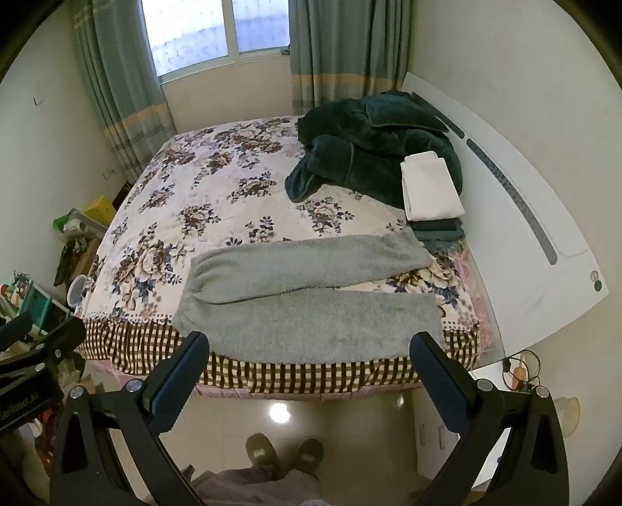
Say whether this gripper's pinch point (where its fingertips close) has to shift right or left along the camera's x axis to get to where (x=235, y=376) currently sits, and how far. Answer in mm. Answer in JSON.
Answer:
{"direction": "left", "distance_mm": 217}

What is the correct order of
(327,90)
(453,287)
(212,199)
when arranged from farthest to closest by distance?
1. (327,90)
2. (212,199)
3. (453,287)

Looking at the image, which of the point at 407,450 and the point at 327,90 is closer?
the point at 407,450

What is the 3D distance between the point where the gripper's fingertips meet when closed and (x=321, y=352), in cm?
56.2

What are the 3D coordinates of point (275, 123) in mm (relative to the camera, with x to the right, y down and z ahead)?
(-238, -994, 1452)

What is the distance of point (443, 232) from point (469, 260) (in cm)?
17.3

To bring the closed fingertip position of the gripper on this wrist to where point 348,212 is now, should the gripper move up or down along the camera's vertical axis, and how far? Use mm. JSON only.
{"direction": "up", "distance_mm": 256}

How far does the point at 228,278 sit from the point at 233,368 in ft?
1.001

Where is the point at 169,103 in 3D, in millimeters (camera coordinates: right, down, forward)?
(-1213, -1398, 1442)

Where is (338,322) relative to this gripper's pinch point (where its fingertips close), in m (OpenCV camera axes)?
(0.085, 0.137, 0.576)

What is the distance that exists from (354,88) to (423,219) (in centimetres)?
134.0

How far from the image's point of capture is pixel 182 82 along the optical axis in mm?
1310

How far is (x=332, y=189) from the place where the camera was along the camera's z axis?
41.37 inches

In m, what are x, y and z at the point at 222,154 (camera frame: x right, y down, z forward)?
(-0.528, -0.669, 1.265)

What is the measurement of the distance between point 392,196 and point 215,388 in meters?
1.008

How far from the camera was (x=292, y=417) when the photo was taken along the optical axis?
936 millimetres

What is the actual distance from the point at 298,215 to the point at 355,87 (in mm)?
1326

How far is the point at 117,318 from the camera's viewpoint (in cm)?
69.6

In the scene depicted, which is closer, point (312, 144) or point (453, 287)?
point (453, 287)

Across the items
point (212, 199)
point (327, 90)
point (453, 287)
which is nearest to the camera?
point (453, 287)

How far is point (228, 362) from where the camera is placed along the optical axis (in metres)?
0.633

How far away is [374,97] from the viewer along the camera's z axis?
0.994 meters

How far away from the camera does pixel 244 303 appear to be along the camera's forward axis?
0.744 meters

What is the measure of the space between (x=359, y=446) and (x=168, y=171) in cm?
184.9

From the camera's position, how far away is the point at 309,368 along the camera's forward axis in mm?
632

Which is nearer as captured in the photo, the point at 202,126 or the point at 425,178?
the point at 425,178

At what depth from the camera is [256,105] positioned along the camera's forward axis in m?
1.595
